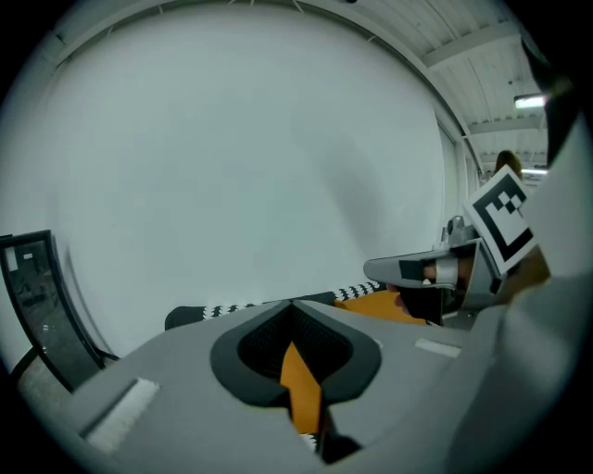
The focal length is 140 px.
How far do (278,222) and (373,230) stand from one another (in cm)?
53.3

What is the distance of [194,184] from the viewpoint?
439mm

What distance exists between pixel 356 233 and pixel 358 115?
65.8 cm

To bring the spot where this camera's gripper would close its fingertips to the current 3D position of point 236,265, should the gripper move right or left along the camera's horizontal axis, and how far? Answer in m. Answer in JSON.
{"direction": "left", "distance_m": 0.248}

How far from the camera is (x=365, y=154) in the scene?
0.632 metres

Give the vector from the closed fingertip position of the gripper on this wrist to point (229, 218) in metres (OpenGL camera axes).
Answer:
(-0.261, 0.117, -0.390)

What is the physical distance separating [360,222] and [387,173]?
36.3 cm

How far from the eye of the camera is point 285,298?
620 millimetres

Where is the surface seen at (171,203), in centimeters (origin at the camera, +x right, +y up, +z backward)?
(-47.2, 12.4, -42.2)

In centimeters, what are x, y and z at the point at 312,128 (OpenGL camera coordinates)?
(7.4, 48.2, -53.2)

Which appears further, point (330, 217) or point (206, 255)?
point (330, 217)

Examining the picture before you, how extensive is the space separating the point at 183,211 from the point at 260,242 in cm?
32.4

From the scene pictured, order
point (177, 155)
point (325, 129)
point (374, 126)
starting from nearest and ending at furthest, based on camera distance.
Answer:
point (177, 155)
point (325, 129)
point (374, 126)

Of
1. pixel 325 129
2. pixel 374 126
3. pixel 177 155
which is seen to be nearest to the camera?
pixel 177 155

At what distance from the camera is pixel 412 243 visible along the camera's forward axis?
88.3 centimetres

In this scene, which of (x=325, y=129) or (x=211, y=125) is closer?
(x=211, y=125)

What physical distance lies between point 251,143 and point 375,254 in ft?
2.779

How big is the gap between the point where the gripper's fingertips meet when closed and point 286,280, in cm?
52.4

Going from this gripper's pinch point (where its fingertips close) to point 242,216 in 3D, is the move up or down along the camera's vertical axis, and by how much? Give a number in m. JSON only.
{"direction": "up", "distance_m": 0.129}

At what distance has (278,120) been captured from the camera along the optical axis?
48.6 centimetres

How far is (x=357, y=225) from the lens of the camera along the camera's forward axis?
679mm

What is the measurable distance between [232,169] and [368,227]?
2.305 ft

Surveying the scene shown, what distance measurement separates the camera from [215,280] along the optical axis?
51.7 centimetres

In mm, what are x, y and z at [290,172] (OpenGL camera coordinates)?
(-23, 258, -540)

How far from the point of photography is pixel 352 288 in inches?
28.41

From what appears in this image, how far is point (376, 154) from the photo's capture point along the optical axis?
655 millimetres

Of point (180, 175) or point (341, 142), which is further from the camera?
point (341, 142)
